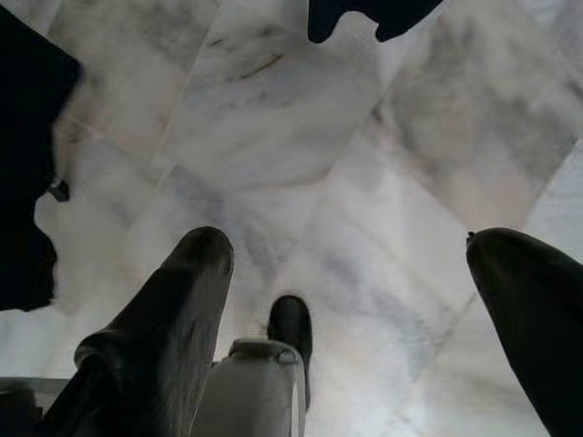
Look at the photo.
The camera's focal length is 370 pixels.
Q1. i need the depth for point (463, 128)
A1. 59.8 cm.

Q2. How far is point (463, 128) to point (206, 330)?
A2. 61.9 cm.

Q3. What's the camera depth reading for point (454, 207)?
A3. 59.1 cm.

Q4. Say which is more distant from the camera: point (206, 330) or point (301, 309).
A4. Point (301, 309).

